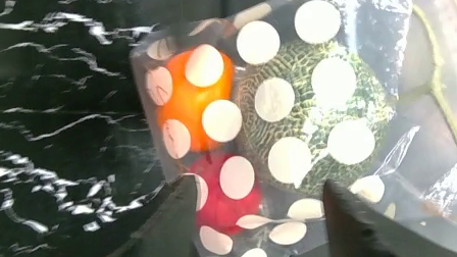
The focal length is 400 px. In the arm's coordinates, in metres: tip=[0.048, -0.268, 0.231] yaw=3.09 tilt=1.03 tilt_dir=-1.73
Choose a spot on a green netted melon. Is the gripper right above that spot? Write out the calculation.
Green netted melon: at (311, 119)
Where the gripper would land: (220, 193)
Error right in the picture ≈ 0.045 m
Error up in the picture ≈ 0.043 m
Picture right, in the arm's axes = (cos(yaw), sin(yaw)) = (cos(3.09), sin(3.09)) = (-0.999, 0.052)
Picture up, in the arm's axes = (-sin(yaw), cos(yaw)) = (-0.052, -0.999)
Move = error right * picture right + error up * picture up = 0.045 * (-0.999, 0.052) + 0.043 * (-0.052, -0.999) = (-0.047, -0.041) m
Target = tip + move = (0.048, -0.268) + (-0.047, -0.041) = (0.001, -0.309) m
Length of the move = sqrt((-0.047)^2 + (-0.041)^2) = 0.062 m
Lined up (within 0.02 m)? 0.062 >= 0.02, so no
